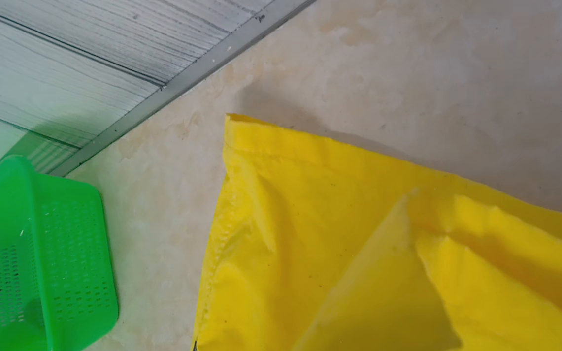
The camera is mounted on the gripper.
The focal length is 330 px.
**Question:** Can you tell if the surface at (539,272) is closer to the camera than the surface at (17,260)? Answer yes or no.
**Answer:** Yes

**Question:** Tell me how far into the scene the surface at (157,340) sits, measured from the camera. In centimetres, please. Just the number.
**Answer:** 41.0

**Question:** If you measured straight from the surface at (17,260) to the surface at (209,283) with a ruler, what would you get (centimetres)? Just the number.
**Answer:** 50.4

